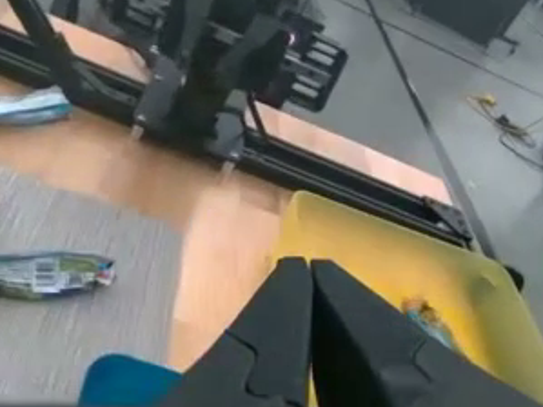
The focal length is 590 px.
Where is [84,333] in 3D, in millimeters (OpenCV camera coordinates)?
(-133, 92, 412)

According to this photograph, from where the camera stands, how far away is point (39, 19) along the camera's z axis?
577 millimetres

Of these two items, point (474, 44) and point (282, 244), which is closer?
point (282, 244)

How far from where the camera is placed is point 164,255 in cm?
51.2

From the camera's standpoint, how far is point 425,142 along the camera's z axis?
343.8cm

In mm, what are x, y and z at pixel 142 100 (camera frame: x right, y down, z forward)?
(-142, -113, 642)

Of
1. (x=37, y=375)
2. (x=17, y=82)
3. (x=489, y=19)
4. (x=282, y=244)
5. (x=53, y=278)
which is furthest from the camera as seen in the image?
(x=489, y=19)

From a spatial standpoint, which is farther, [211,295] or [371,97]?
[371,97]

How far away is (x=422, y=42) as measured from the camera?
16.631 ft

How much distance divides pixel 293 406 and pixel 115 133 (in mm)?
591

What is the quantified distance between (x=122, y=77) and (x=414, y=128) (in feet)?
10.050

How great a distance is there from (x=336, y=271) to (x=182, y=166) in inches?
21.33

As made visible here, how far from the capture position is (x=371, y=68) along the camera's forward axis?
157.75 inches

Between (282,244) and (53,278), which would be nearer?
(53,278)

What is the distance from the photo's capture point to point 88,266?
43.0 cm

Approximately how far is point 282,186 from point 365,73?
336.2 cm

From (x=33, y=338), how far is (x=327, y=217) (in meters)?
0.307

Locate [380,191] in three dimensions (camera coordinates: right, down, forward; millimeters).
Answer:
(136, -15, 745)

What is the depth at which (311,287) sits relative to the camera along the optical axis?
8.9cm

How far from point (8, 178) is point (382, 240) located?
0.367 meters

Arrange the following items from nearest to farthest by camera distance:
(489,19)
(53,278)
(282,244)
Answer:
(53,278), (282,244), (489,19)

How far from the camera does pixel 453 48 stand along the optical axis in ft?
16.936

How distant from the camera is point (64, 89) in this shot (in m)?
0.616
